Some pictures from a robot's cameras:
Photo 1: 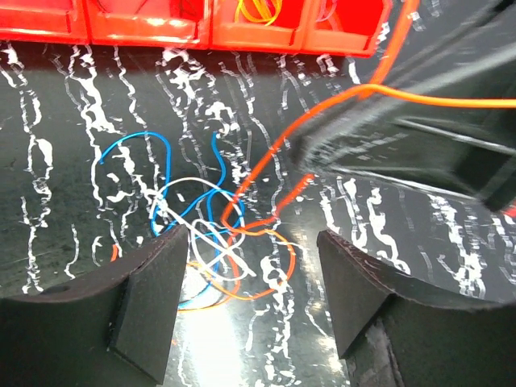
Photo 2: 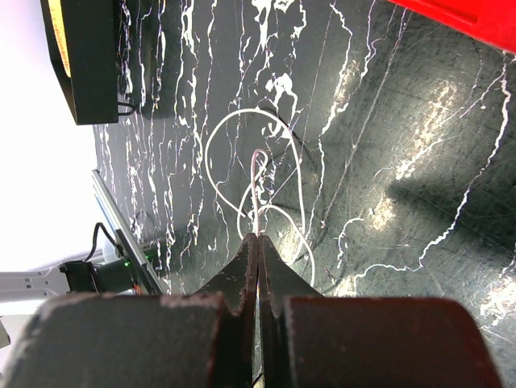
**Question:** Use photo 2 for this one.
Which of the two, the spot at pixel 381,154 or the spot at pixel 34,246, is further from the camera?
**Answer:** The spot at pixel 34,246

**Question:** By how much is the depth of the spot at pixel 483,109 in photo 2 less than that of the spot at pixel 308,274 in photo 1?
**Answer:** 252 mm

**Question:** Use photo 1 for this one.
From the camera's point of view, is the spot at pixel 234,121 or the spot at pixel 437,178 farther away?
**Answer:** The spot at pixel 234,121

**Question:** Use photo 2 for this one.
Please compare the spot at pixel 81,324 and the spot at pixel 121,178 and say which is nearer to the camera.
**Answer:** The spot at pixel 81,324

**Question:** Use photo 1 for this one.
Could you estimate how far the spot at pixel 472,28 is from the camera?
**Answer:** Around 99 mm

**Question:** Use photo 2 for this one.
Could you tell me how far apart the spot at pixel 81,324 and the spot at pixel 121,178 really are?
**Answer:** Around 584 mm

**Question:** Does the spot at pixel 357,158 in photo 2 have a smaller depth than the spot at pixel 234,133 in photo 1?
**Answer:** Yes

